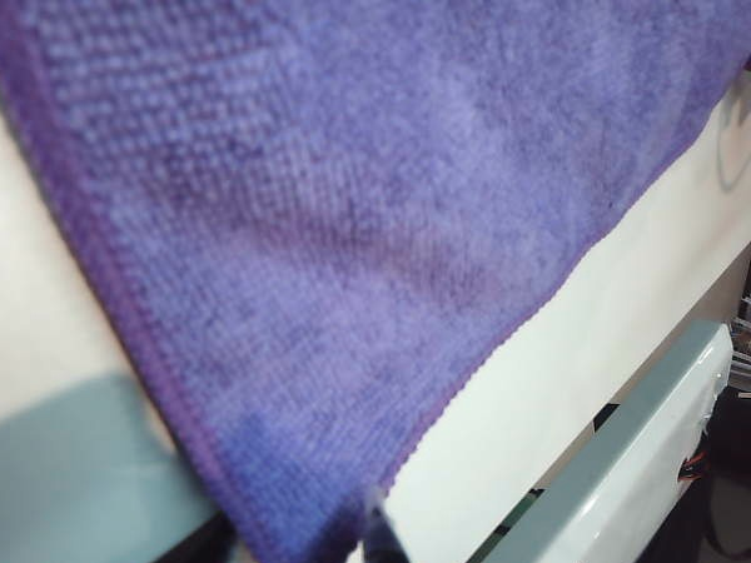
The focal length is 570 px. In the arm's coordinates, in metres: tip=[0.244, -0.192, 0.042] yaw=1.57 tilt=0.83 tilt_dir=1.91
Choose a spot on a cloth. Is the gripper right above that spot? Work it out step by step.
Cloth: at (316, 203)
Going straight down, the gripper lands at: (282, 512)
Error right in the picture: about 0.004 m
Error up in the picture: about 0.054 m
Picture right, in the arm's axes = (cos(yaw), sin(yaw)) = (cos(1.57), sin(1.57)) = (0.001, 1.000)
Picture up, in the arm's axes = (-sin(yaw), cos(yaw)) = (-1.000, 0.001)
Move = error right * picture right + error up * picture up = 0.004 * (0.001, 1.000) + 0.054 * (-1.000, 0.001) = (-0.054, 0.004) m
Goal = tip + move = (0.244, -0.192) + (-0.054, 0.004) = (0.190, -0.188) m
Length of the move = sqrt((-0.054)^2 + 0.004^2) = 0.054 m
Lined up (within 0.02 m)? 0.054 >= 0.02, so no
